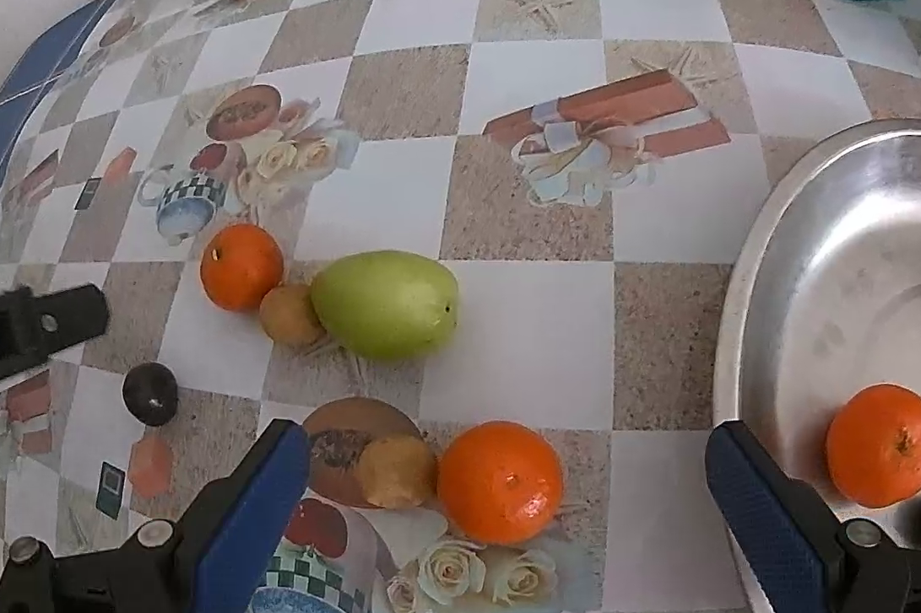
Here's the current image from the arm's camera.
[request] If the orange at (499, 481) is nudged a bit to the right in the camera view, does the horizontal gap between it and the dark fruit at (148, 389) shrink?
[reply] no
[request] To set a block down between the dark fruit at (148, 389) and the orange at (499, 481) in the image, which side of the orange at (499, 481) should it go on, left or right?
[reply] left
